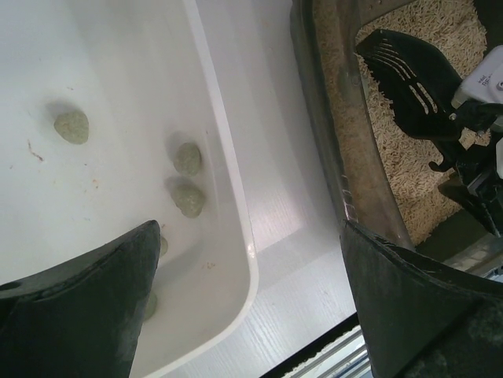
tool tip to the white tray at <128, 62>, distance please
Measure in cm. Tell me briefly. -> About 18.9 centimeters from the white tray.
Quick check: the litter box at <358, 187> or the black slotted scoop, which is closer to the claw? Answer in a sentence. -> Closest is the litter box.
